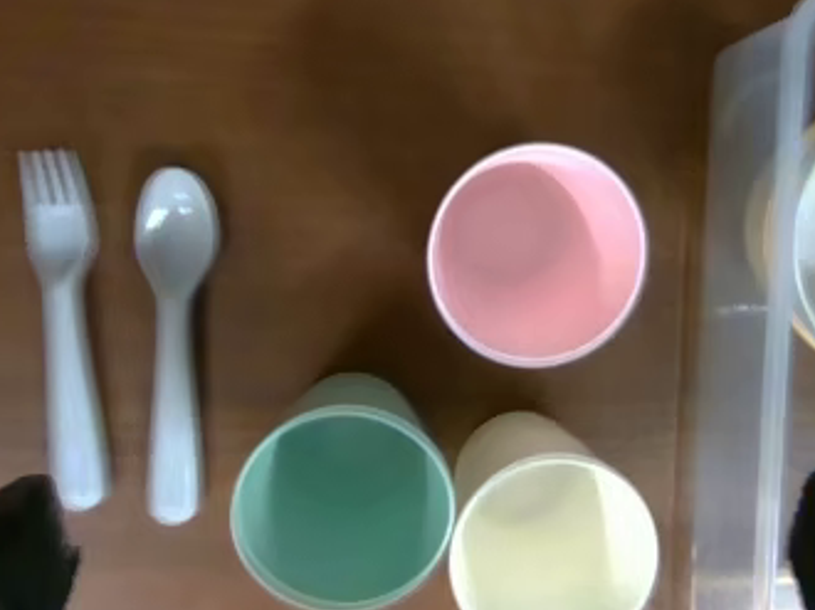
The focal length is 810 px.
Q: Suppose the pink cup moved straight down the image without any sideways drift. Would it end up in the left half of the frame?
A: no
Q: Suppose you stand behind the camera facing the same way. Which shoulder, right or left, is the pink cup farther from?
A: left
